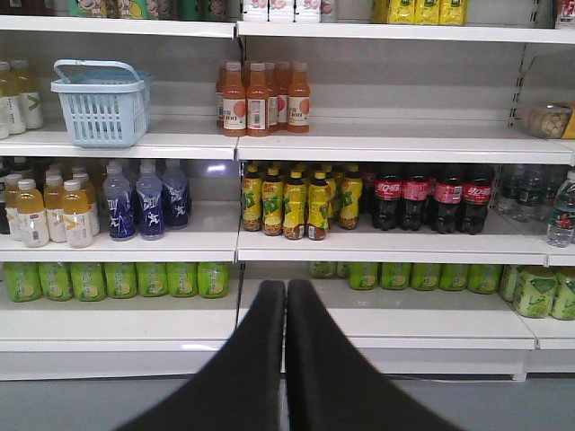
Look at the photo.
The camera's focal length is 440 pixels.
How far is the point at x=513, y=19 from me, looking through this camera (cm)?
137.1cm
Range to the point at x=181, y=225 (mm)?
1365mm
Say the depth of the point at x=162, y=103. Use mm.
1428mm
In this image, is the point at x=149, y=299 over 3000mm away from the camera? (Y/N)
N
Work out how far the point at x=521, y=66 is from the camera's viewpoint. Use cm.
142.5cm
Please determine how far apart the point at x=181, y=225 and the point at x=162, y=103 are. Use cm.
40.0cm
